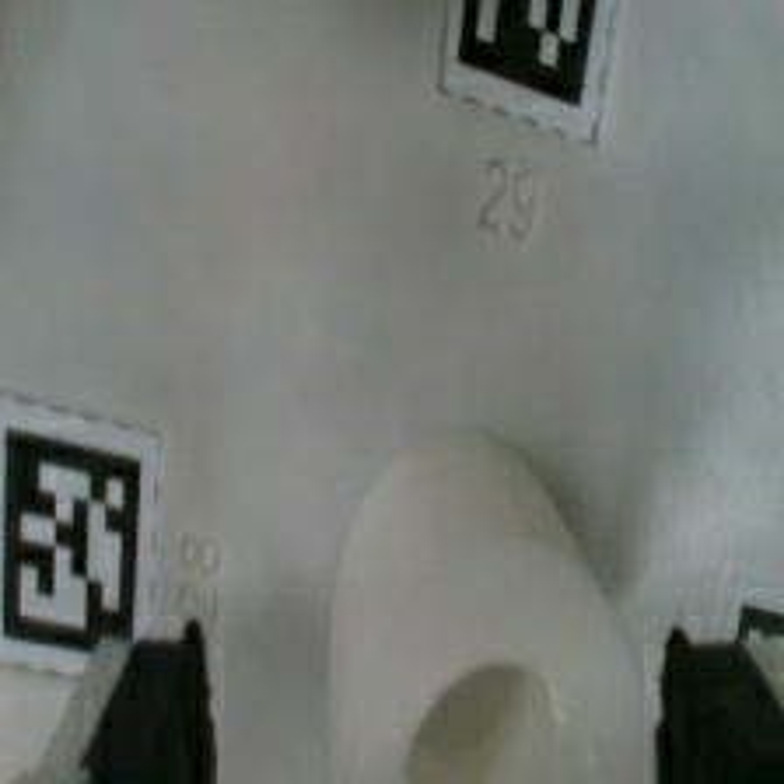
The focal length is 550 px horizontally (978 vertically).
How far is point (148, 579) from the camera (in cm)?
9.0
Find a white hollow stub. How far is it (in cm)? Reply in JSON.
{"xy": [474, 642], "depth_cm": 6.9}
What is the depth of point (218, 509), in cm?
9.0
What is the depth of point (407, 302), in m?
0.088
